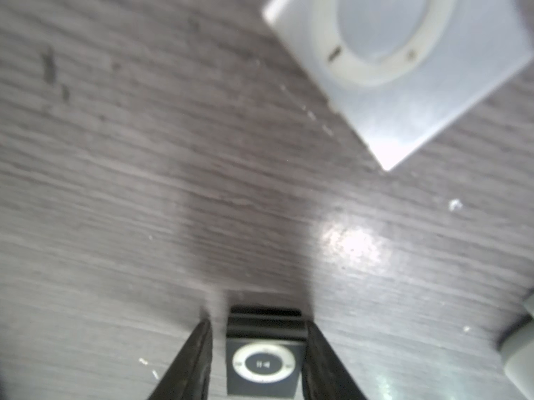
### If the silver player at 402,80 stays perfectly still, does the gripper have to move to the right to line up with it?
Yes

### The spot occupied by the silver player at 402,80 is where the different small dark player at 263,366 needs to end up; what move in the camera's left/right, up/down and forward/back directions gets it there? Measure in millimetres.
Right 24 mm, up 77 mm and back 40 mm

